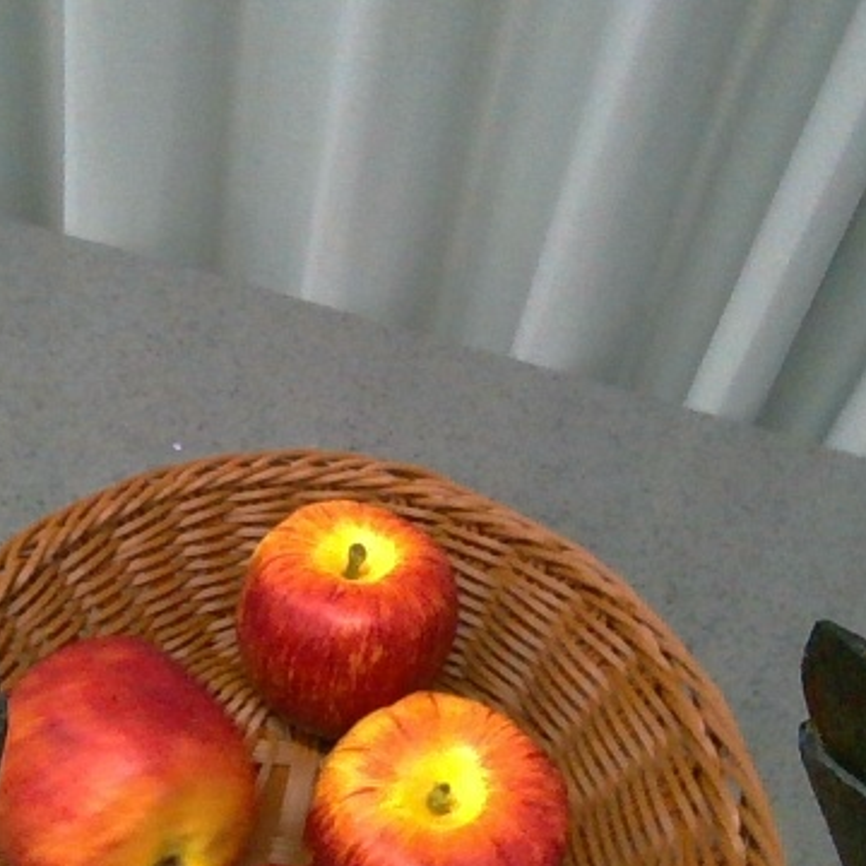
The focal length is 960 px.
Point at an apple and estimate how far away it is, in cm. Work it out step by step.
Pixel: (347, 609)
Edge pixels: (247, 663), (443, 551)
Size in the image = √((443 - 247)² + (663 - 551)²) = 226 px
Actual size ≈ 7.1 cm
Distance from the camera = focal length × actual size / size in the image = 960 × 7.1 / 226 = 30.2 cm
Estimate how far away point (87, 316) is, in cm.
56.3
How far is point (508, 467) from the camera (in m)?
0.491
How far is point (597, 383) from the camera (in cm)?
57.9
